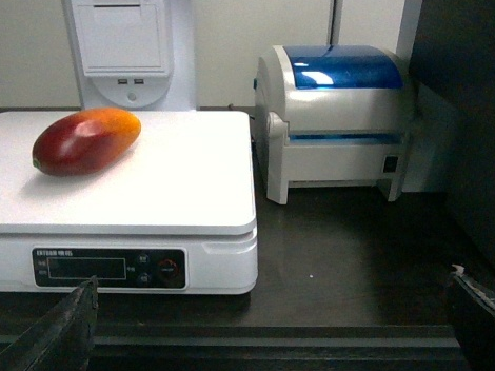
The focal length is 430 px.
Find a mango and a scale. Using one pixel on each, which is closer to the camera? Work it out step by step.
Mango: pixel (88, 139), depth ≈ 39.6 cm
Scale: pixel (126, 240), depth ≈ 35.9 cm
Depths: 35.9 < 39.6
Closer to the camera: scale
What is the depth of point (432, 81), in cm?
44.7
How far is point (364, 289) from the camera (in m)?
0.414
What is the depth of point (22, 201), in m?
0.383
